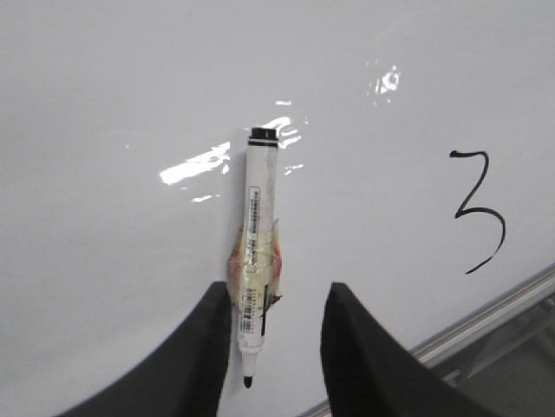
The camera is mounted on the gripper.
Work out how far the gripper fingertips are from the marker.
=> 9.9 cm.
